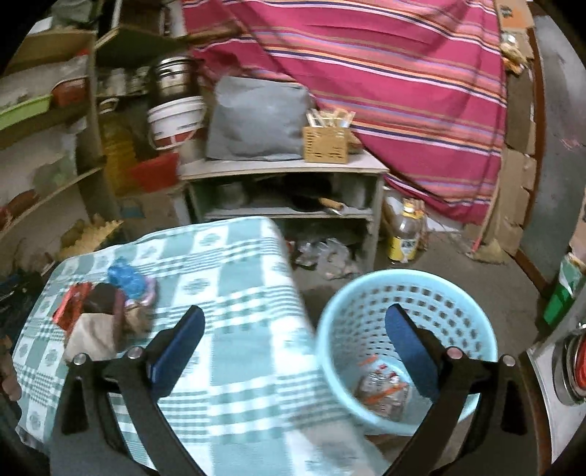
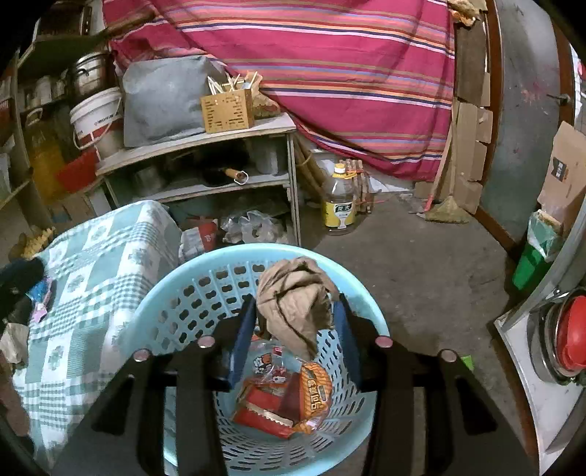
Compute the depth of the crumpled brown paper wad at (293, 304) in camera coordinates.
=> 103 mm
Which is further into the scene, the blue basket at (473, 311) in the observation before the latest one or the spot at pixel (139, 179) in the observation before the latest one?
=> The spot at pixel (139, 179) in the observation before the latest one
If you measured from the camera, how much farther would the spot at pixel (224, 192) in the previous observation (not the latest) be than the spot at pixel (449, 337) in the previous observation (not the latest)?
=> 635 mm
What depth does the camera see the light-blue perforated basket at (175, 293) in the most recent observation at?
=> 227 mm
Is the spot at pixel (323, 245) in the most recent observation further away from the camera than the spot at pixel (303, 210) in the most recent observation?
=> No
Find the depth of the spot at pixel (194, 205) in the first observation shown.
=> 860 mm
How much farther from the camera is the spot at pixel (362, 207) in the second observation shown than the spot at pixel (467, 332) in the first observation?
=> 941 mm
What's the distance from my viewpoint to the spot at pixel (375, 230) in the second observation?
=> 1099 mm
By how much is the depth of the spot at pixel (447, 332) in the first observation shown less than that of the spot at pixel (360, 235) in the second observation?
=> 776 mm
